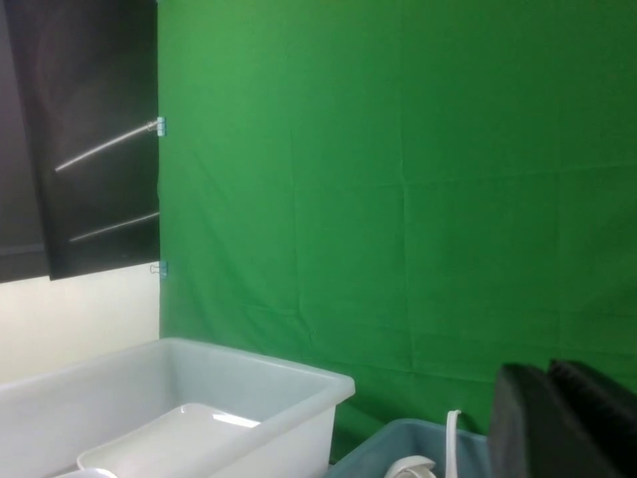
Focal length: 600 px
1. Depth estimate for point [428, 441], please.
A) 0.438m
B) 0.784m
B
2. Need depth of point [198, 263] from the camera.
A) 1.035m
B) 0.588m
A
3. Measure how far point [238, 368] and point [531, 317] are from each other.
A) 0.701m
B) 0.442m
B
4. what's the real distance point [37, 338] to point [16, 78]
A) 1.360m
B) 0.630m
B
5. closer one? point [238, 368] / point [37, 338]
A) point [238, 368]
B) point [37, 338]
A
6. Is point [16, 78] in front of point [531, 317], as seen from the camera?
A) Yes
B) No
B
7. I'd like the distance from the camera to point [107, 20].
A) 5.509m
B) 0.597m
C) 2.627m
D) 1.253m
D
